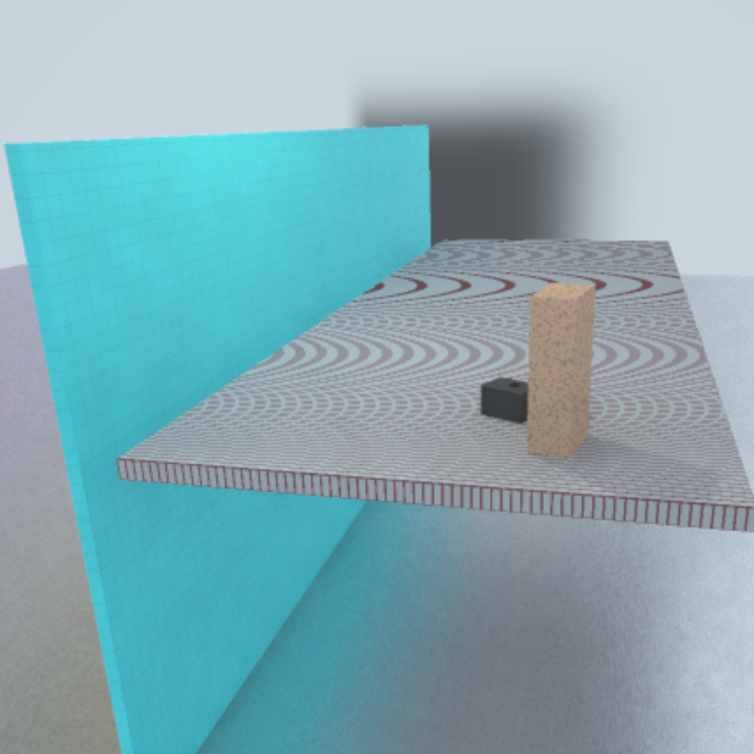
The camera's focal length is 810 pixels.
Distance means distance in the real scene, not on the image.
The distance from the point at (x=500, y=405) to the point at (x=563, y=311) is 21.8 centimetres.
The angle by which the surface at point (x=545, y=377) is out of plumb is 0°.
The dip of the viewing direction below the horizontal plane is 17°.
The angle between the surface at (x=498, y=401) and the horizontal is 90°.
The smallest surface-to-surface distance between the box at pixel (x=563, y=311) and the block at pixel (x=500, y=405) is 3.7 centimetres.
